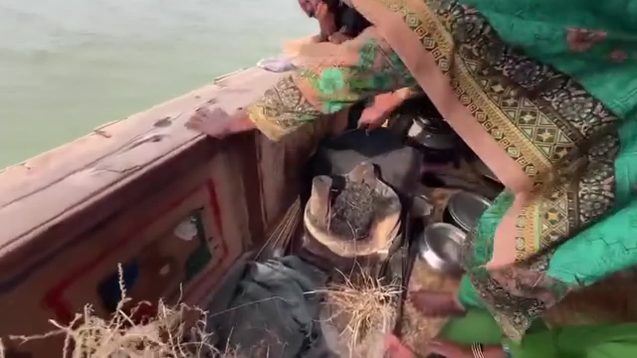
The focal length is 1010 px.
Is the metal bowl at [443, 247] more than 0.1 m wide, edge to edge? Return JSON.
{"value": true}

Let me know the depth of the metal bowl at [443, 247]. Measure in metres. Return JSON.
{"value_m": 3.07}

